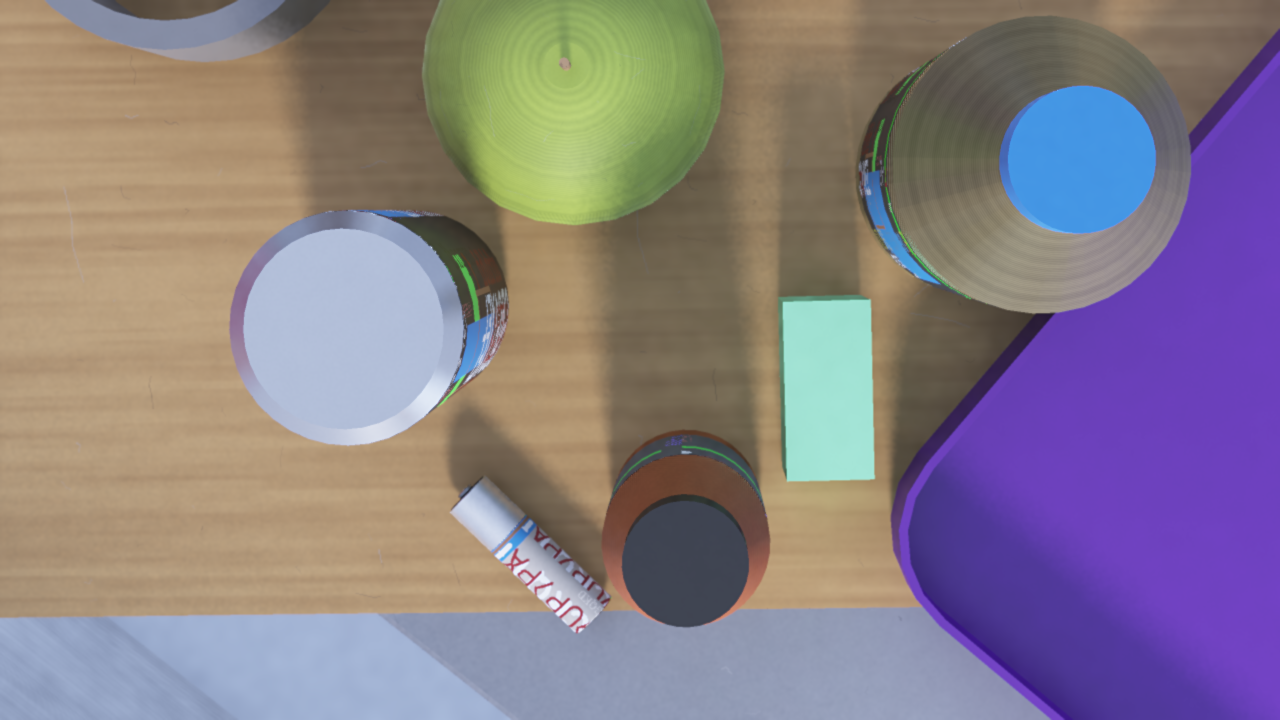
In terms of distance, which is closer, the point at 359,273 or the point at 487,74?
the point at 359,273

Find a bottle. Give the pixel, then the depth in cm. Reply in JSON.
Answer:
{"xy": [686, 529], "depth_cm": 53.0}

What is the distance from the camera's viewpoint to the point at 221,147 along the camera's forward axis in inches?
25.09

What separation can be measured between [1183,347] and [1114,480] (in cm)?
4.2

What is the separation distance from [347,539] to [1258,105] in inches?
11.15

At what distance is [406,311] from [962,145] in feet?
0.421

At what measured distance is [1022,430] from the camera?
2.081 ft

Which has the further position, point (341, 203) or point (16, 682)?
point (16, 682)

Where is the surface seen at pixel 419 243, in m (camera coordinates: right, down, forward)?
(-0.049, -0.026, 0.507)

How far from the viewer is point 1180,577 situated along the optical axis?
0.636 metres

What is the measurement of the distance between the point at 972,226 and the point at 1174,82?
0.162 metres

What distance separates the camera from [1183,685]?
0.638 metres

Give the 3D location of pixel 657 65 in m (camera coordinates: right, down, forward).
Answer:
(0.004, -0.074, 0.565)

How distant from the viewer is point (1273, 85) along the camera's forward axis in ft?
2.055

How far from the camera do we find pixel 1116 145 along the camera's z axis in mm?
460

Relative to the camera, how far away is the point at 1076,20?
0.510 meters

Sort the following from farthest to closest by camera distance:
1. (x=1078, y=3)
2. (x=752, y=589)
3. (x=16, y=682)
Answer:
(x=16, y=682) → (x=1078, y=3) → (x=752, y=589)

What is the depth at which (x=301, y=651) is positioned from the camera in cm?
144.8
